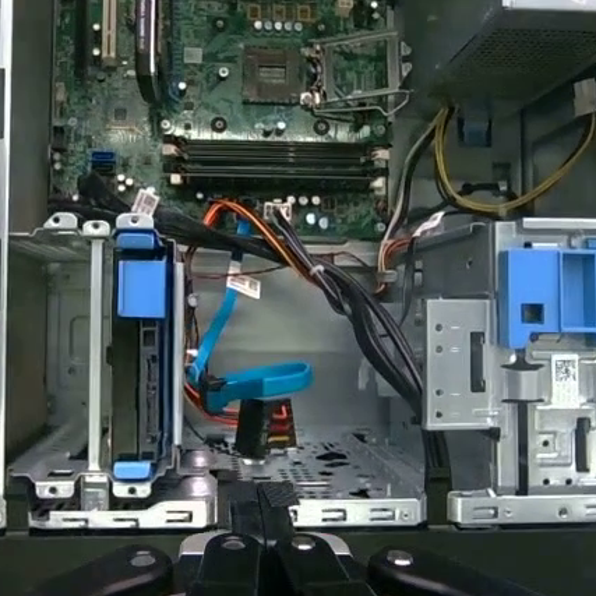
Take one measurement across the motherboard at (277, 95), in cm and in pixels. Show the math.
Actual size ≈ 24.8 cm
Opposite edges: (53, 95), (406, 95)
Size in the image = 406 - 53 = 353 px
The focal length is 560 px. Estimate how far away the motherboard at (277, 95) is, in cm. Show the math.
Depth = focal length * actual size / size in the image = 560 * 24.8 / 353 = 39.3 cm
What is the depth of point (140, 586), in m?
0.104
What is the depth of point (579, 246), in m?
0.259
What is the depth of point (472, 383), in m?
0.257
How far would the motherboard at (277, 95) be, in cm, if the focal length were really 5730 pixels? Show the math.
Depth = focal length * actual size / size in the image = 5730 * 24.8 / 353 = 402.6 cm
